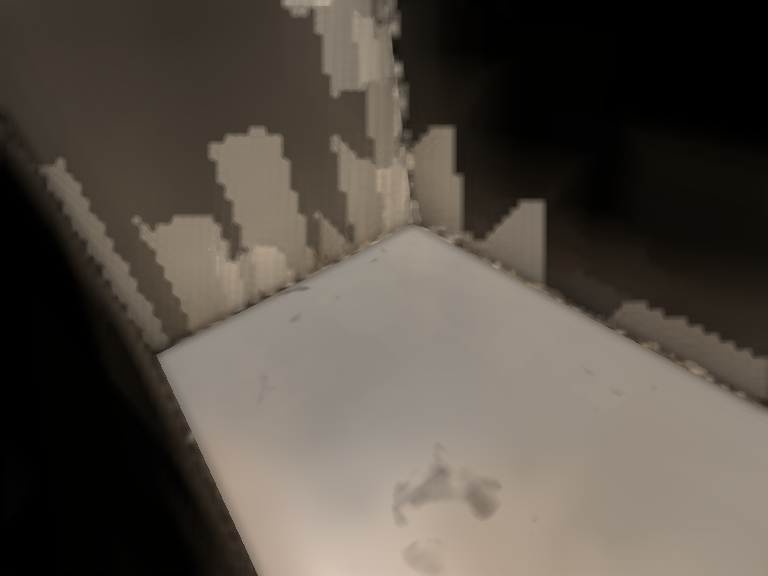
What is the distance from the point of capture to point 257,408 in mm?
232

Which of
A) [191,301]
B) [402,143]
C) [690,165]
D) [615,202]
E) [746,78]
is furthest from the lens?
[402,143]

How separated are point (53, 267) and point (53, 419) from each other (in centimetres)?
7.7

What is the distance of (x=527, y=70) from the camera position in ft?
0.697

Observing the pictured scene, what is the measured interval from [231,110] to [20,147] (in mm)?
93

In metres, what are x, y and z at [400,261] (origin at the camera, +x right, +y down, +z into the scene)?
(0.011, -0.018, 0.316)

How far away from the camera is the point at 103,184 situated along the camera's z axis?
0.223m

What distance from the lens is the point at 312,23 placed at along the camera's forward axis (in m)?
0.248

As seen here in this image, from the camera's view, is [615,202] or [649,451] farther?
[615,202]

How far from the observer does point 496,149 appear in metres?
0.251

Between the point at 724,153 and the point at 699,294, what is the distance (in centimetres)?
6.0

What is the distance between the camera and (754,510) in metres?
0.163

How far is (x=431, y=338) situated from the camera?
25.3 cm

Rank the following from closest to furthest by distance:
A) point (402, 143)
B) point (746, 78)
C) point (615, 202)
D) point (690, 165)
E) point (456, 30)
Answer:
point (746, 78) < point (690, 165) < point (615, 202) < point (456, 30) < point (402, 143)

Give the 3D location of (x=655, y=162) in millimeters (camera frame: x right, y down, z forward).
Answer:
(108, -50, 184)

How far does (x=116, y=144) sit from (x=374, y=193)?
0.515ft

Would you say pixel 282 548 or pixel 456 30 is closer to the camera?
pixel 282 548

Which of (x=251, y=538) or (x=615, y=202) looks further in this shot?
(x=615, y=202)

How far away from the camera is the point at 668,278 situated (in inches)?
7.98

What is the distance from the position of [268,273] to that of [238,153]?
0.257 ft

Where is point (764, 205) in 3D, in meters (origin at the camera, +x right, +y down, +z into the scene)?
(0.131, -0.028, 0.160)

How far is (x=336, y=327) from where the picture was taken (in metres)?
0.272

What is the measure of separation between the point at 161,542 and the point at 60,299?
0.205ft
